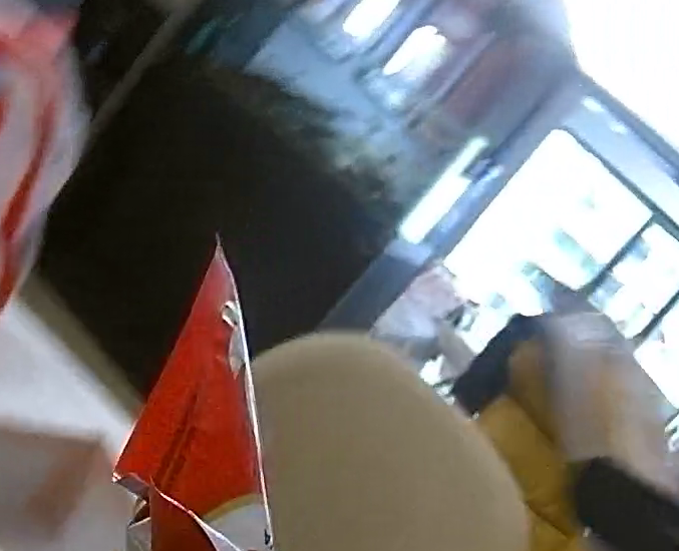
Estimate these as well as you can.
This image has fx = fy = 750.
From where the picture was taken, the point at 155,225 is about 87.7 inches away.
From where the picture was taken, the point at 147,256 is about 88.0 inches away.
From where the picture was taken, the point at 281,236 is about 82.4 inches away.
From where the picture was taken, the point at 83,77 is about 87.8 inches away.
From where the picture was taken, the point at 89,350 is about 87.3 inches away.
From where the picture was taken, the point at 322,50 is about 92.6 inches away.
